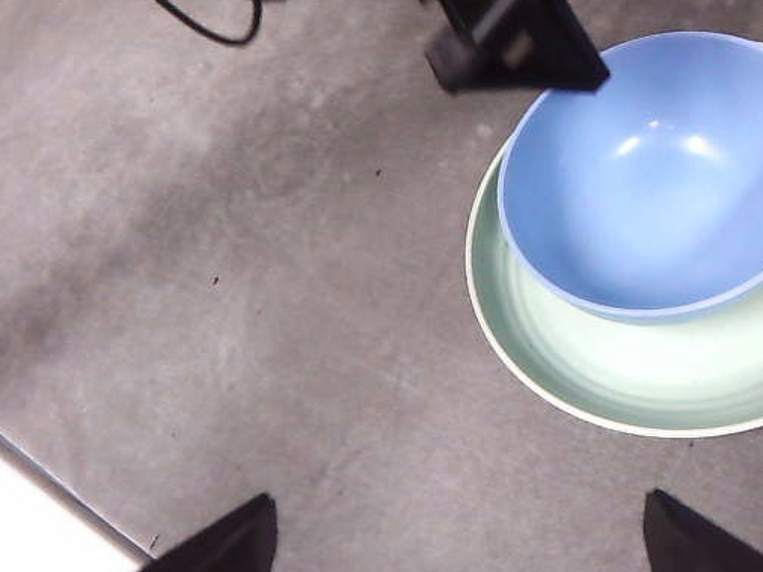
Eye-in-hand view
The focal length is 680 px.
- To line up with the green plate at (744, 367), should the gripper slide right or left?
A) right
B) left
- A
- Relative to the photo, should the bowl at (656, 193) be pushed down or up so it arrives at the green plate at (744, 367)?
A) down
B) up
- A
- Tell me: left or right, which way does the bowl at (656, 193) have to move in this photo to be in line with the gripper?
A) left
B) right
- A
